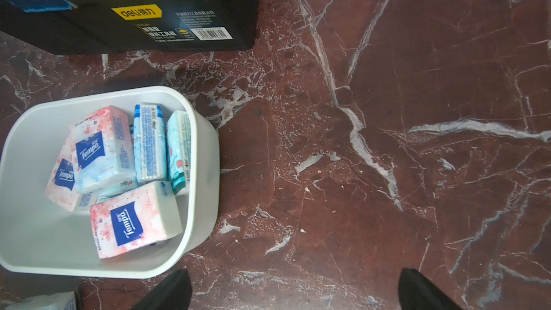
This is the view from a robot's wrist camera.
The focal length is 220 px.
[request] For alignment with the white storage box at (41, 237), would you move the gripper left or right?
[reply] left
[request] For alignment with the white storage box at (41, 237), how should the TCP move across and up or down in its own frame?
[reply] left 300 mm, down 112 mm
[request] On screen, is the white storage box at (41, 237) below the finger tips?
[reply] no
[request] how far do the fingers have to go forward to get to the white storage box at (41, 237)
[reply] ~128 mm
